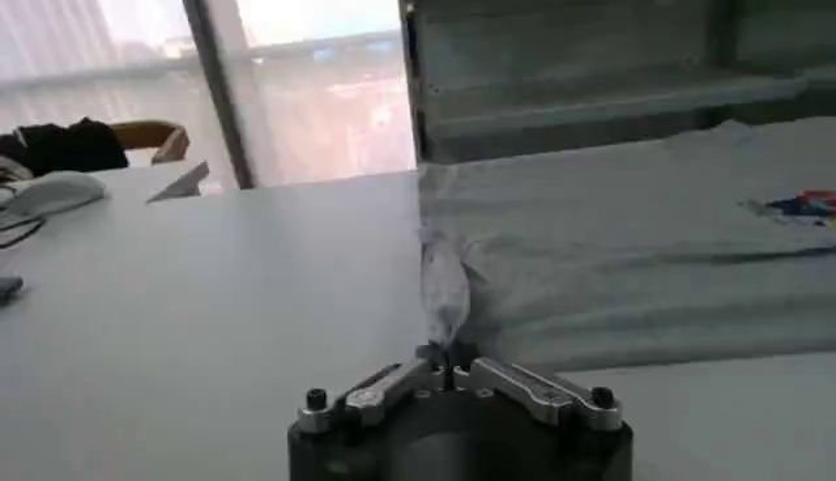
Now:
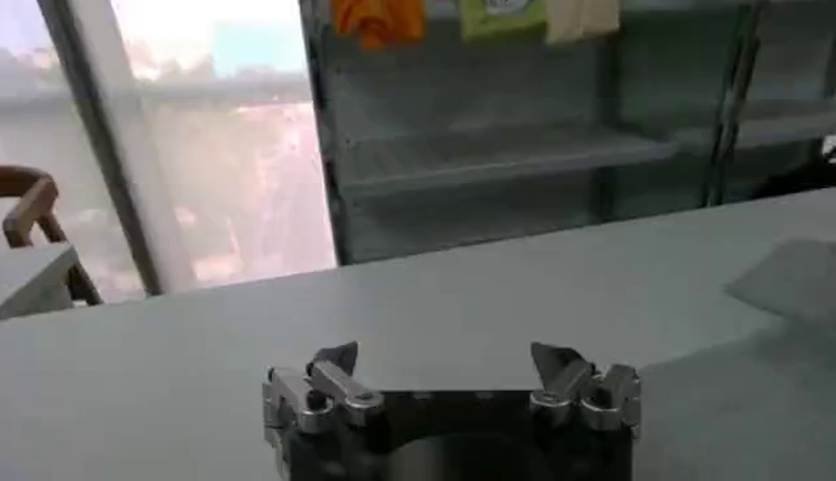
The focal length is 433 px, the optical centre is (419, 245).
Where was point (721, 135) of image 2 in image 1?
out of view
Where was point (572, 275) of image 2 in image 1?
[655, 170]
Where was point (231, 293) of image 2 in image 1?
[332, 184]
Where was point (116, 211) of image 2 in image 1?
[233, 162]
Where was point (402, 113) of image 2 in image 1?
[493, 61]
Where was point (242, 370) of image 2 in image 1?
[341, 228]
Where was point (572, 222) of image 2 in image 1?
hidden
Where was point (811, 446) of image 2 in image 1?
out of view
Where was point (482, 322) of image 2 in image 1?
[557, 201]
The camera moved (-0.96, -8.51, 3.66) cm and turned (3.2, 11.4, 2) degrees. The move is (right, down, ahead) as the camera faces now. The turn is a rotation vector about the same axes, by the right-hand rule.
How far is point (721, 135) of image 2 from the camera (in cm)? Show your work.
Match in image 1: out of view, so can't triangulate
Depth ≈ 105.0 cm
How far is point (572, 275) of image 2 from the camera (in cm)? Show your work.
Match in image 1: (655, 170)
Lens distortion: small
With the camera's turn undone = (655, 170) rotated by (-3.2, -11.4, -2) degrees = (550, 194)
Disparity in y = 194 − 275 = -81 px
Pixels from centre = 194 − 245 = -51 px
Depth = (focal length × move down − pixels from centre × move ahead) / disparity = (433 × (-8.51) − (-51) × 3.66) / (-81) = (-3684.83 − (-186.66)) / (-81) = -3498.17 / (-81) = 43.2 cm
